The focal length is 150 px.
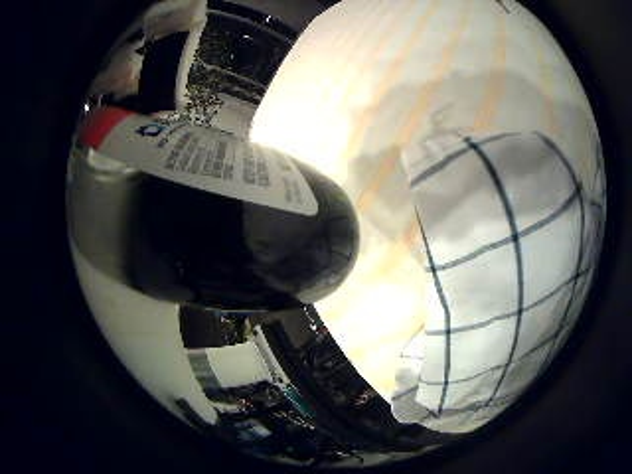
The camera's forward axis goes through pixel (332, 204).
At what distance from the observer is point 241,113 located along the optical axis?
1.879 metres

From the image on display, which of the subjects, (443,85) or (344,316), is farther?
(344,316)

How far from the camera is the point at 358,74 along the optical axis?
20.7 centimetres

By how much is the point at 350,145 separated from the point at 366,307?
199 mm

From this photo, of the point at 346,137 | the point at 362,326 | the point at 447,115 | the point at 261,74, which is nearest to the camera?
the point at 447,115

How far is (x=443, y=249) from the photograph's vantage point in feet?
0.240

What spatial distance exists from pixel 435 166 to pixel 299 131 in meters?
0.296

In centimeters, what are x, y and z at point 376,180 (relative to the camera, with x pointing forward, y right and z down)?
(15.8, 4.4, -1.6)

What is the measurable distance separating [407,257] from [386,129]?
13.8 centimetres

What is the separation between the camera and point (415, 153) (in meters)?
0.088

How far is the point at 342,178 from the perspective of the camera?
19.5 centimetres

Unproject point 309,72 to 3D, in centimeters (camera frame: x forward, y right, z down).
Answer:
(35.7, -7.9, -36.4)

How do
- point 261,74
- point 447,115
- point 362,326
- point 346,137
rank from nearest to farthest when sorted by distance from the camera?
1. point 447,115
2. point 362,326
3. point 346,137
4. point 261,74

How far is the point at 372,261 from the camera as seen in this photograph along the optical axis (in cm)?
14.6

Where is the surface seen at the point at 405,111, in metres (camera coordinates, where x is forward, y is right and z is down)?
(0.143, 0.078, -0.093)

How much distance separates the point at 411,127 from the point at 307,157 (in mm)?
184

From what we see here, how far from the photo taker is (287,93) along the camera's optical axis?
1.444 ft

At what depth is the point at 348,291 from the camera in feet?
0.521

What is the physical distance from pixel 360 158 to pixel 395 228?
0.092 metres

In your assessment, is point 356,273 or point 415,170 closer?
point 415,170

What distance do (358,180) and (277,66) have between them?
280.5cm

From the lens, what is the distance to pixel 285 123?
38.1cm

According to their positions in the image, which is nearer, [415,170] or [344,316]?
[415,170]
